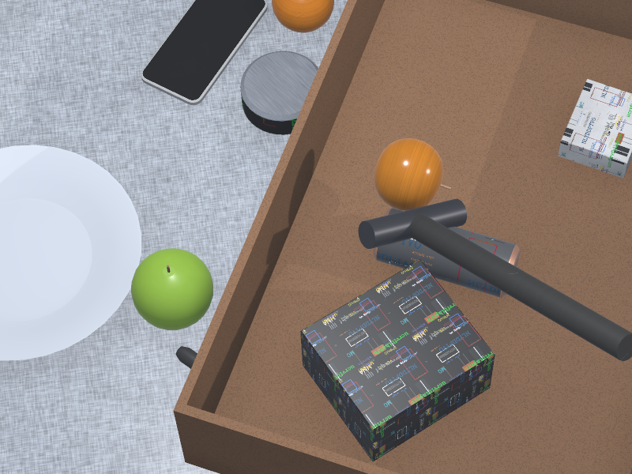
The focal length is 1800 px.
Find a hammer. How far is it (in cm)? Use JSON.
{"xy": [494, 271], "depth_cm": 160.2}
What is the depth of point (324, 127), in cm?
179.6
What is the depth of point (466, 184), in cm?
180.1
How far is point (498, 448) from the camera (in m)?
1.663
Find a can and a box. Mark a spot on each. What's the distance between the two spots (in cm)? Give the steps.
Can: at (276, 90), depth ≈ 182.2 cm
Box: at (600, 129), depth ≈ 179.2 cm
Gap across the image ≈ 32.6 cm
Depth gap = 182.2 − 179.2 = 3.0 cm
Total distance = √(gap across the image² + depth gap²) = √(32.6² + 3.0²) = 32.7 cm
